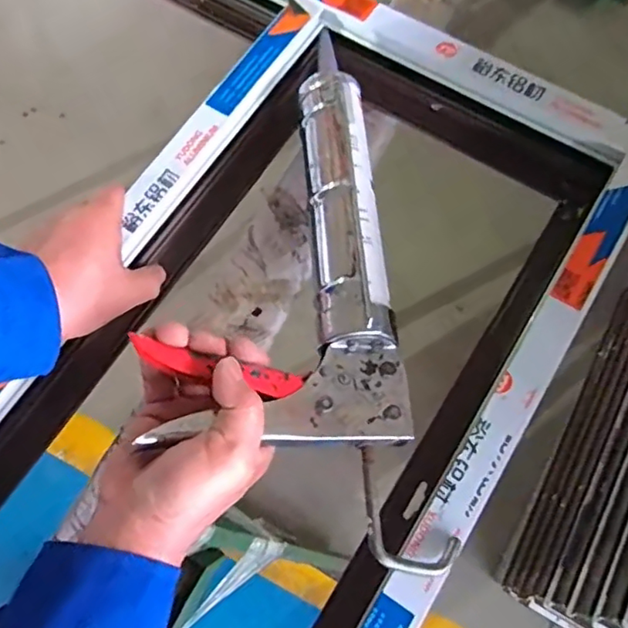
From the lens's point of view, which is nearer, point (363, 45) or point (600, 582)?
point (363, 45)

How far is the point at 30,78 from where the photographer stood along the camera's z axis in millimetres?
1581

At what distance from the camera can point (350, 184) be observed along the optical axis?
41.1cm

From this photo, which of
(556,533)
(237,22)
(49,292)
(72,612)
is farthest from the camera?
(556,533)

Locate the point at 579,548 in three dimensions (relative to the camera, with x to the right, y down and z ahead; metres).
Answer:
(0.373, 0.330, 0.805)

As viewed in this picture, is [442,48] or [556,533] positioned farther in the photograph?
[556,533]

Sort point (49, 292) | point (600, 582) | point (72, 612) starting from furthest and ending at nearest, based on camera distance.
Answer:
1. point (600, 582)
2. point (49, 292)
3. point (72, 612)

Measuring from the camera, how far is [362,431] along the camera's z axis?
1.155ft

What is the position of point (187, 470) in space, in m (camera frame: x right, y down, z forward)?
(-0.067, 0.083, 0.303)

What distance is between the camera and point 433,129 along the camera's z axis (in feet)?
1.79

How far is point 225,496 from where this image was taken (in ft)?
1.03

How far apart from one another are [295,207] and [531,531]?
2.657ft

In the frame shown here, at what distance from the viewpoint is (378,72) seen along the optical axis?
1.725 feet

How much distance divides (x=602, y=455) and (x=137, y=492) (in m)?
0.80

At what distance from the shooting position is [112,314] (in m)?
0.41

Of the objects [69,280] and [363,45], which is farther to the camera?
[363,45]

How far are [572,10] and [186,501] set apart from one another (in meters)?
1.89

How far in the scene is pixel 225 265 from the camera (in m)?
0.48

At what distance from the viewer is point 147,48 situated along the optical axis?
5.272 ft

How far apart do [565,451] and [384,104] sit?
2.649 ft

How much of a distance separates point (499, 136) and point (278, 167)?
20.2 cm

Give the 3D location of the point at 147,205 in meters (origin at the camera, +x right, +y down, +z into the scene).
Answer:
(-0.127, -0.083, 0.436)

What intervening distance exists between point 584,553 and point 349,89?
2.291ft
